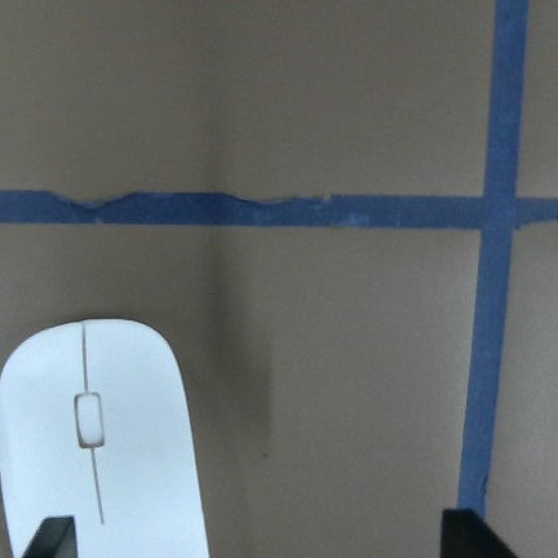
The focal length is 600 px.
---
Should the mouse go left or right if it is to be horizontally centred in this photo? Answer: Right
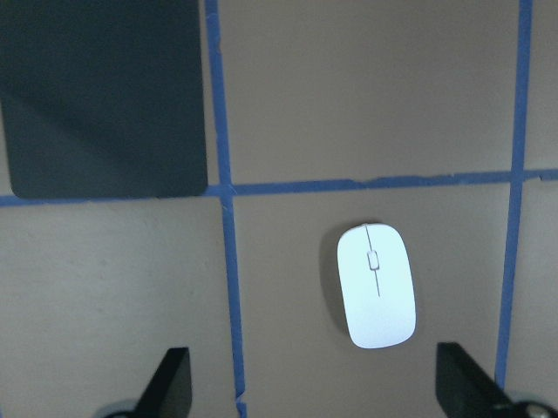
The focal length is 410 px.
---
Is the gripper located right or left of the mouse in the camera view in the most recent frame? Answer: Left
